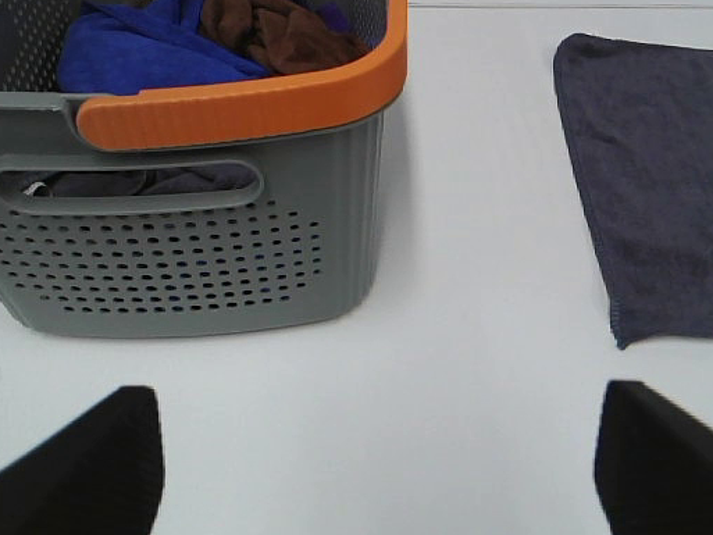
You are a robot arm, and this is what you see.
Tell me if the point at x=470, y=93 is farther away than the point at x=423, y=318.
Answer: yes
Distance of the point at x=349, y=456 from the lens? Answer in centimeters. Number only.
Answer: 38.6
distance camera the point at x=43, y=86
Answer in centimeters. Number only.
Answer: 52.9
Is the point at x=68, y=478 nearer the camera than the point at x=457, y=391 is?
Answer: yes
Depth estimate for the point at x=38, y=124, please. Answer in centimeters. Number only.
Answer: 28.7
